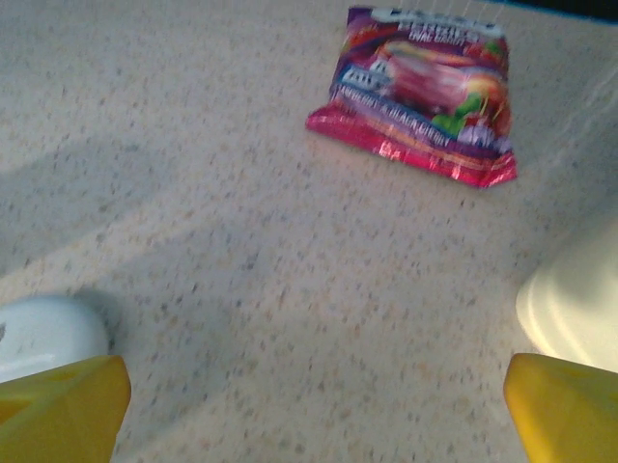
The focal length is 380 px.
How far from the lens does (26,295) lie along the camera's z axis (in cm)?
16.4

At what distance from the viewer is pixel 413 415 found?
0.514ft

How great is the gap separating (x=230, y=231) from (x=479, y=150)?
5.80 inches

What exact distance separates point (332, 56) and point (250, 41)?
6.5 cm

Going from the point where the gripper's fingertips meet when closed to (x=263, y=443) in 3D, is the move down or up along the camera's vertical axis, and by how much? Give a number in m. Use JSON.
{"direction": "down", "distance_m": 0.045}

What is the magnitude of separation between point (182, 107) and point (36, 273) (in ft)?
0.424

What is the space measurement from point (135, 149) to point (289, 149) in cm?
8.9

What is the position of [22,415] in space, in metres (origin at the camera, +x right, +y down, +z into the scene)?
(-0.049, 0.031, 0.064)

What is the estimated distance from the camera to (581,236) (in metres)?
0.163

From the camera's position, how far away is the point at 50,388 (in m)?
0.073

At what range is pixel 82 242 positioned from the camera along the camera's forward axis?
0.594ft

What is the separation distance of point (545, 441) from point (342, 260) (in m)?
0.123

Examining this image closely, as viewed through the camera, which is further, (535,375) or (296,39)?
(296,39)

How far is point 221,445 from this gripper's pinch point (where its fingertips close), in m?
0.075

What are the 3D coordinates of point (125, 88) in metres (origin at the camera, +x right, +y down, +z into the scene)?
(-0.121, -0.096, 0.245)

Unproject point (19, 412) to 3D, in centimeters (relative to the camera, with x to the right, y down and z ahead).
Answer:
(-5.0, 3.1, 6.5)

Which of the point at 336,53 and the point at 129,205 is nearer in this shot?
the point at 129,205

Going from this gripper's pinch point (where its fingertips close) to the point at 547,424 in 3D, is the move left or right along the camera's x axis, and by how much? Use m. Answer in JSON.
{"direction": "right", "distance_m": 0.048}

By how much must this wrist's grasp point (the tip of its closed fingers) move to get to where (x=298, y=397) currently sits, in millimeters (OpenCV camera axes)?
(-6, 32, 62)

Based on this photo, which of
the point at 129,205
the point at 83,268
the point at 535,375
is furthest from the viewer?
the point at 129,205

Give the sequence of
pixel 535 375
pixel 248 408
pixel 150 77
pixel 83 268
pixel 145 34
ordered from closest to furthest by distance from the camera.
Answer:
pixel 535 375 → pixel 248 408 → pixel 83 268 → pixel 150 77 → pixel 145 34

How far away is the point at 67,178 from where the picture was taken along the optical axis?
200mm

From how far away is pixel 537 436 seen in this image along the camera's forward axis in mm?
81

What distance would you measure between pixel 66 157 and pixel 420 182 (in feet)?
0.670

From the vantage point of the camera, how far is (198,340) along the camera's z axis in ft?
0.533

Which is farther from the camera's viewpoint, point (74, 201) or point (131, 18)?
point (131, 18)

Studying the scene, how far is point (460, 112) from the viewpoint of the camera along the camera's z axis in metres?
0.225
